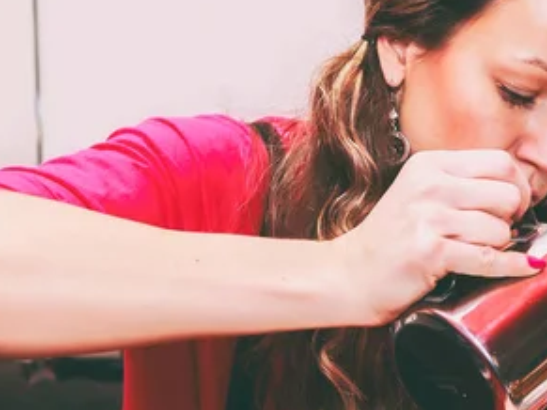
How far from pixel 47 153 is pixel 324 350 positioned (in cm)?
138

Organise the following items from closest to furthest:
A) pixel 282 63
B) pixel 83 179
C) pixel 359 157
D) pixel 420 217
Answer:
pixel 420 217 → pixel 83 179 → pixel 359 157 → pixel 282 63

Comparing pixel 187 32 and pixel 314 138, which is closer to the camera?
pixel 314 138

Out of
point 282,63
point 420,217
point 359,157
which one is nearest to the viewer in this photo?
point 420,217

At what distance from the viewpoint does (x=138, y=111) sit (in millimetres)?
2092

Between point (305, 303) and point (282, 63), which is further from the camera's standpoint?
point (282, 63)

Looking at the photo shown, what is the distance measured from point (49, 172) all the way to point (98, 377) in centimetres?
136

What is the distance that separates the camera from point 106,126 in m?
2.15

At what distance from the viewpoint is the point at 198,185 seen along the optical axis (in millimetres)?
932

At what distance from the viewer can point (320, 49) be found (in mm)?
1859

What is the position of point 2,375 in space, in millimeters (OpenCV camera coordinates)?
(-481, 304, 1986)

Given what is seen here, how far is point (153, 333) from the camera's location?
0.70m

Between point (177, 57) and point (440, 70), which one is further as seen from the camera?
point (177, 57)

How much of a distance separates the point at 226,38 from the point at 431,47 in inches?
42.1

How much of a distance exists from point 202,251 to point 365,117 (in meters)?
0.34

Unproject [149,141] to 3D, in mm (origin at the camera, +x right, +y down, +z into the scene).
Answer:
(-99, -51, 887)

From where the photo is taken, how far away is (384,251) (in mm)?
691

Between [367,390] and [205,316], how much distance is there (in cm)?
34

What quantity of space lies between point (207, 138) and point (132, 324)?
28 cm

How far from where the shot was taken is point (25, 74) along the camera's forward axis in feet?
7.25

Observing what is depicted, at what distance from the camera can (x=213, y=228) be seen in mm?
960

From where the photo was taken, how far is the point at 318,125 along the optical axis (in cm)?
101

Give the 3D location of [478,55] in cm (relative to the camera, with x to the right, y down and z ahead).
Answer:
(17, -12, 89)
